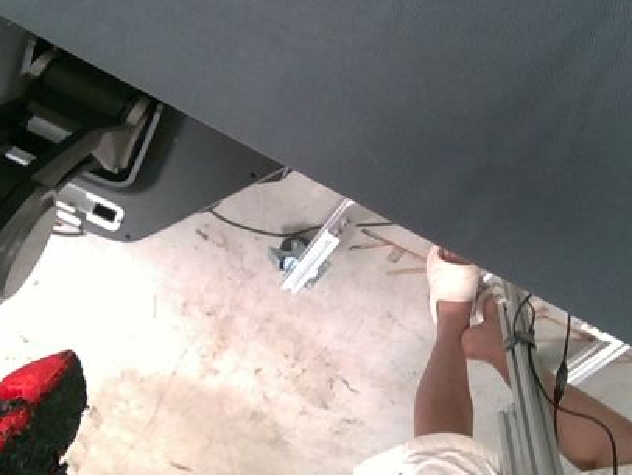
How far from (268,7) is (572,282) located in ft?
0.629

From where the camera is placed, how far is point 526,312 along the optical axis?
1.119 m

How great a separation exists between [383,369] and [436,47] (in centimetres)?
139.2

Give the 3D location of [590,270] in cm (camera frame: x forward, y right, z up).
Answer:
(28.6, 13.2, -1.6)

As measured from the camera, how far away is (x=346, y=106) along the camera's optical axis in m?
0.251

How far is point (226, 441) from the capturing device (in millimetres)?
1685

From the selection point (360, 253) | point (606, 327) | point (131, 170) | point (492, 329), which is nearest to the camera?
point (606, 327)

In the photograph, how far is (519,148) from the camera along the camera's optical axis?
0.840ft

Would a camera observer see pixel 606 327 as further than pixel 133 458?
No

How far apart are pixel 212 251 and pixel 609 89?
3.931 feet

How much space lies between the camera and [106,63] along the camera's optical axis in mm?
245

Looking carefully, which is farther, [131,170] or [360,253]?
[360,253]

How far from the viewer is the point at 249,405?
1621 mm

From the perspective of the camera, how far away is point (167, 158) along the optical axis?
923 millimetres

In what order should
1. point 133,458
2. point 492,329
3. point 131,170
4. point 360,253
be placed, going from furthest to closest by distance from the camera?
1. point 133,458
2. point 360,253
3. point 492,329
4. point 131,170

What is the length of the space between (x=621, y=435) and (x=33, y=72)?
100.2 cm

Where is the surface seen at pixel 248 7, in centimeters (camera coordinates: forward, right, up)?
(23.1, -2.7, 9.1)

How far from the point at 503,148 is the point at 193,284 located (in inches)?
48.56

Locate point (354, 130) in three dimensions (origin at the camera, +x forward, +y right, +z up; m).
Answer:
(0.257, 0.016, 0.047)

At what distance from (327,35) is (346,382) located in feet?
4.662

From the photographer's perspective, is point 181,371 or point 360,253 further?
point 181,371

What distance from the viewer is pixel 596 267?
0.285 m

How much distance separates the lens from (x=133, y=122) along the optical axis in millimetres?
836
